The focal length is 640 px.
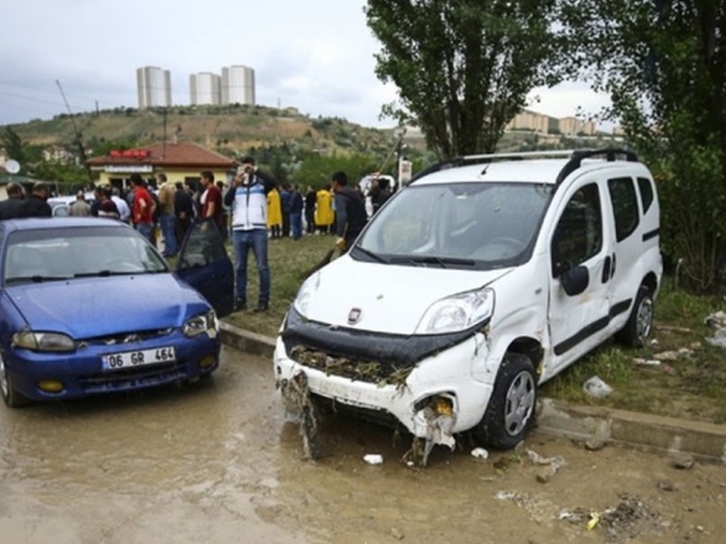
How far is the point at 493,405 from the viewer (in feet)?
13.4

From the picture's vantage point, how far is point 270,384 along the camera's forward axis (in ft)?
19.0

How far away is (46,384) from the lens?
474 centimetres

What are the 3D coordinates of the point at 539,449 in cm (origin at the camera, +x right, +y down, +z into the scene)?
(119, 120, 438)

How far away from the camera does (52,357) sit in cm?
470

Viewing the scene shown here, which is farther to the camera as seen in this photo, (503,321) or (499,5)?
(499,5)

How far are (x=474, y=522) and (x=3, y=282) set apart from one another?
4.56m

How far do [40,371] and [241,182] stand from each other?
11.9 ft

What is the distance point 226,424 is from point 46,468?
127 cm

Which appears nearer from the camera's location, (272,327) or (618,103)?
(272,327)

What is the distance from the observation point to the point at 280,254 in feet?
47.7

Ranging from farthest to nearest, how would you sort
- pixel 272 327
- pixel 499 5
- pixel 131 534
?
pixel 499 5 → pixel 272 327 → pixel 131 534

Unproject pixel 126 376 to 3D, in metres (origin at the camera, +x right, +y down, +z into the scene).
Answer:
(-1.82, 0.80, 4.91)

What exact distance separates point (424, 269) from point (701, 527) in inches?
85.8

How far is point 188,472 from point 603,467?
262 centimetres

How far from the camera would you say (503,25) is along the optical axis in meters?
8.41

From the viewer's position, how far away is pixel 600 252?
17.2 feet

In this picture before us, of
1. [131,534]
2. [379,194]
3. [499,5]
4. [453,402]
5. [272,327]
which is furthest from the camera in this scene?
[379,194]

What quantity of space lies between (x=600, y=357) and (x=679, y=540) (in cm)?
257

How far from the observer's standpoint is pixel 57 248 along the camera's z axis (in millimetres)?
6070

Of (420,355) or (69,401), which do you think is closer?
(420,355)

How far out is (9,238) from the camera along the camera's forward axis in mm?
6160

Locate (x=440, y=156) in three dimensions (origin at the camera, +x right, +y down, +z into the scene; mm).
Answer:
(1228, -1837, 10213)
